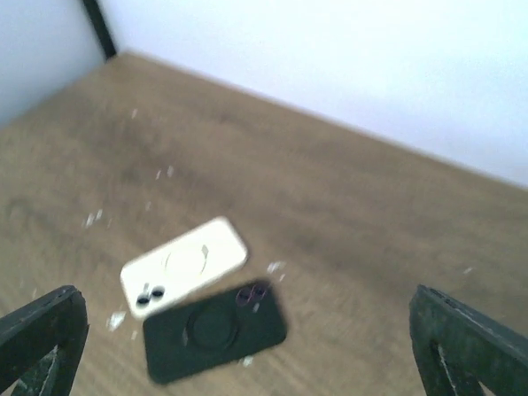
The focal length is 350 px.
**Question:** To center the gripper on the white phone at (190,262), go left or right?
**Answer:** left

**Question:** Is the white phone at (190,262) still farther away than 5 inches along the line the tool tip is pointing? Return a boolean.
**Answer:** true

